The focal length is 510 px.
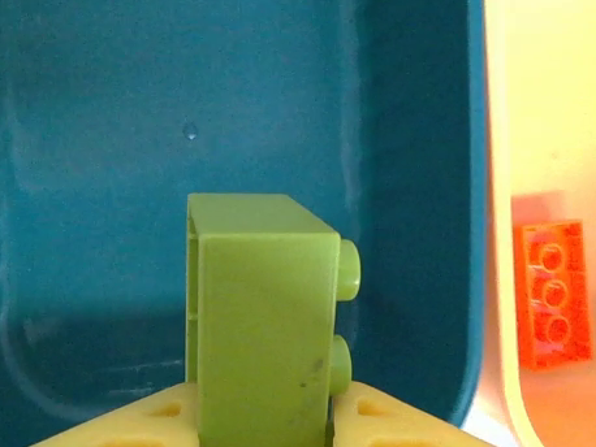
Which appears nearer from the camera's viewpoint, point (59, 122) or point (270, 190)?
point (59, 122)

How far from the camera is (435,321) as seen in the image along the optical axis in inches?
6.80

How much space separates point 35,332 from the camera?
17.7 centimetres

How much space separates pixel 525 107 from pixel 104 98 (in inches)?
7.26

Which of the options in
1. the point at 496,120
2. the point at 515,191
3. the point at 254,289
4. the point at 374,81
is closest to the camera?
the point at 254,289

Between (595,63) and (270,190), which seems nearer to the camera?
(270,190)

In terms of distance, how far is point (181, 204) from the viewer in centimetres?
19.4

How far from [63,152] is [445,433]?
160 millimetres

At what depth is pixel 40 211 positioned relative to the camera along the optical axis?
178 mm

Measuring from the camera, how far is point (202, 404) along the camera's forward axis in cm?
6.9

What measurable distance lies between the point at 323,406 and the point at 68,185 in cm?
14.5

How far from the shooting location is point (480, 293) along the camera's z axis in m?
0.160

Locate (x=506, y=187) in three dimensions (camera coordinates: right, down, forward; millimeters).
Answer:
(65, -11, 165)

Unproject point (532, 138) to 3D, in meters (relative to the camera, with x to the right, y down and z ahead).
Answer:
(0.108, -0.039, 0.243)

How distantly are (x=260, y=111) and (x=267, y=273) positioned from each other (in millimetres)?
147

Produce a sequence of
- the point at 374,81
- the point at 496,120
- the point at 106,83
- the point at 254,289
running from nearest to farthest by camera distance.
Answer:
the point at 254,289 < the point at 496,120 < the point at 106,83 < the point at 374,81

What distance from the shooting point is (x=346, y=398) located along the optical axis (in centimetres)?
8.4

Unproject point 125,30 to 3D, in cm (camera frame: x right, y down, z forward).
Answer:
(-6.5, -7.3, 18.7)

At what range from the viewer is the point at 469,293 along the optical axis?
0.160m

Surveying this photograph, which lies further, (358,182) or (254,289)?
(358,182)

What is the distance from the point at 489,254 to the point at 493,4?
0.261 ft

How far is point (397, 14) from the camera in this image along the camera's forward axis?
7.70 inches
